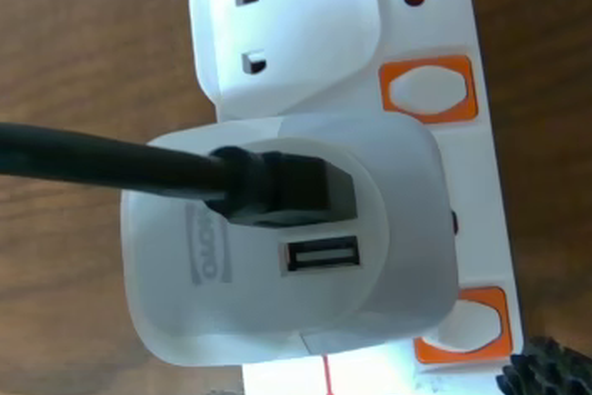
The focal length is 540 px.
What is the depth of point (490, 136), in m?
0.125
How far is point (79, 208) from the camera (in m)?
0.189
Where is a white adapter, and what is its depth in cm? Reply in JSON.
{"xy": [248, 293], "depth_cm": 10.4}
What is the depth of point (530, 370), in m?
0.088
